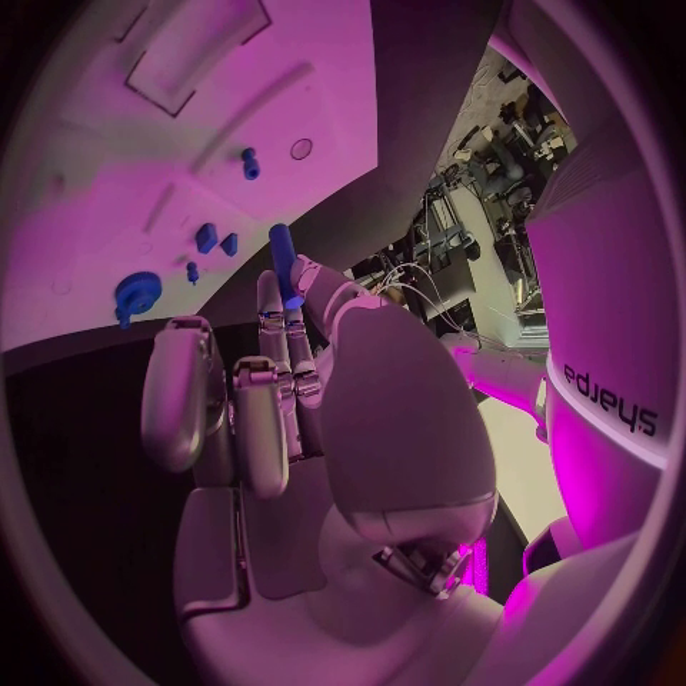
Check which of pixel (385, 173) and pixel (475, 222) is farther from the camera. pixel (475, 222)
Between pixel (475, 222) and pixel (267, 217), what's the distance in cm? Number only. 335.1
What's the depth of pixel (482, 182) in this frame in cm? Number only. 170.0
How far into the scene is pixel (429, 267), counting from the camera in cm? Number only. 135.8
